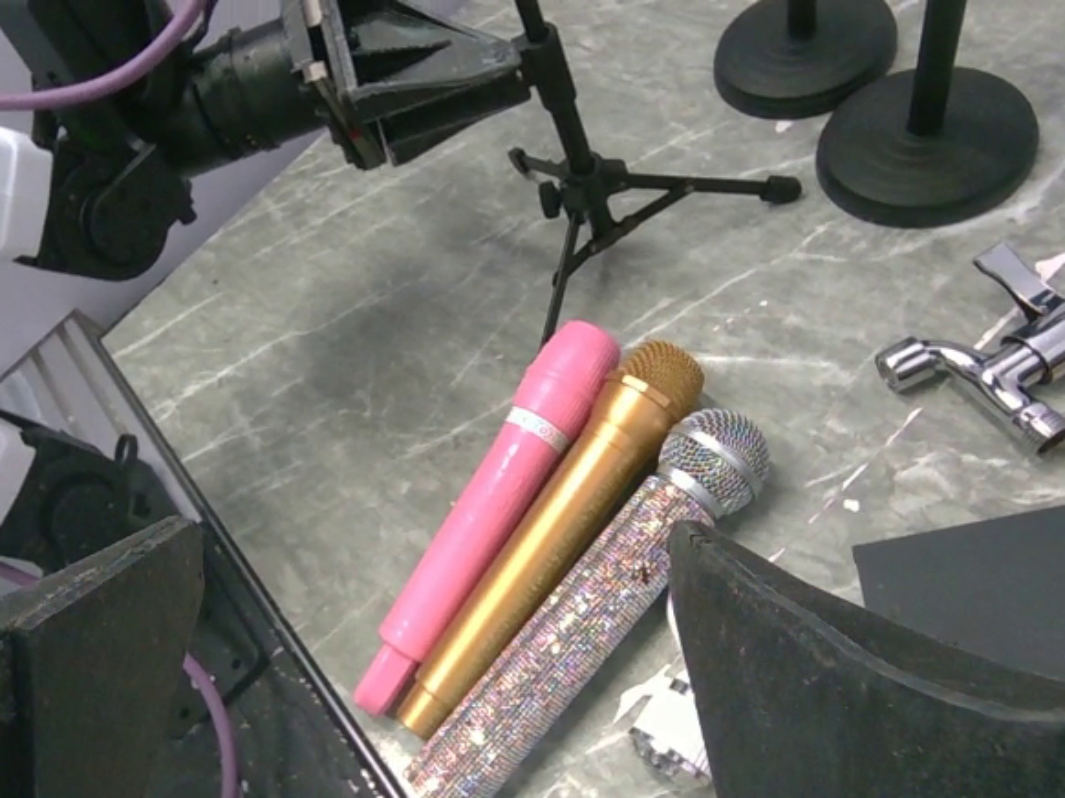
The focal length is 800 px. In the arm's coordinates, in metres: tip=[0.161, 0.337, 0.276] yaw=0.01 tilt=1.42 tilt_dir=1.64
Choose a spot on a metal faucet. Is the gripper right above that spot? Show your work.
Metal faucet: at (1047, 346)
Spot straight below the gripper: (654, 742)
Error right in the image ≈ 0.196 m
Error up in the image ≈ 0.158 m
Image right, in the arm's axes = (cos(yaw), sin(yaw)) = (cos(0.01), sin(0.01)) = (1.000, 0.010)
Image up, in the arm's axes = (-sin(yaw), cos(yaw)) = (-0.010, 1.000)
Move = error right × image right + error up × image up = 0.196 × (1.000, 0.010) + 0.158 × (-0.010, 1.000) = (0.194, 0.160) m
Goal = tip + move = (0.161, 0.337) + (0.194, 0.160) = (0.355, 0.497) m
Length of the move = √(0.194² + 0.160²) = 0.251 m
Lined up (within 0.02 m)? 0.251 ≥ 0.02, so no
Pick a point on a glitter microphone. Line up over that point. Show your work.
Glitter microphone: at (712, 467)
Spot straight below the gripper: (654, 742)
Error right in the image ≈ 0.043 m
Error up in the image ≈ 0.117 m
Image right, in the arm's axes = (cos(yaw), sin(yaw)) = (cos(0.01), sin(0.01)) = (1.000, 0.010)
Image up, in the arm's axes = (-sin(yaw), cos(yaw)) = (-0.010, 1.000)
Move = error right × image right + error up × image up = 0.043 × (1.000, 0.010) + 0.117 × (-0.010, 1.000) = (0.042, 0.117) m
Goal = tip + move = (0.161, 0.337) + (0.042, 0.117) = (0.203, 0.454) m
Length of the move = √(0.042² + 0.117²) = 0.124 m
Lined up to begin with (within 0.02 m)? 0.124 ≥ 0.02, so no
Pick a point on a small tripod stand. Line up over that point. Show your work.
Small tripod stand: at (590, 178)
Spot straight below the gripper: (654, 742)
Error right in the image ≈ 0.009 m, ignoring height (the point only appears left of the landing spot because of the viewpoint)
Error up in the image ≈ 0.288 m
Image right, in the arm's axes = (cos(yaw), sin(yaw)) = (cos(0.01), sin(0.01)) = (1.000, 0.010)
Image up, in the arm's axes = (-sin(yaw), cos(yaw)) = (-0.010, 1.000)
Move = error right × image right + error up × image up = 0.009 × (1.000, 0.010) + 0.288 × (-0.010, 1.000) = (0.006, 0.288) m
Goal = tip + move = (0.161, 0.337) + (0.006, 0.288) = (0.167, 0.625) m
Length of the move = √(0.006² + 0.288²) = 0.288 m
Lined up to begin with (within 0.02 m)? 0.288 ≥ 0.02, so no
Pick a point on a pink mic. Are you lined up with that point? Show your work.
Pink mic: at (579, 357)
Spot straight below the gripper: (654, 742)
Error right in the image ≈ -0.014 m
Error up in the image ≈ 0.194 m
Image right, in the arm's axes = (cos(yaw), sin(yaw)) = (cos(0.01), sin(0.01)) = (1.000, 0.010)
Image up, in the arm's axes = (-sin(yaw), cos(yaw)) = (-0.010, 1.000)
Move = error right × image right + error up × image up = -0.014 × (1.000, 0.010) + 0.194 × (-0.010, 1.000) = (-0.016, 0.194) m
Goal = tip + move = (0.161, 0.337) + (-0.016, 0.194) = (0.145, 0.531) m
Length of the move = √((-0.016)² + 0.194²) = 0.195 m
Lined up (within 0.02 m)? 0.195 ≥ 0.02, so no
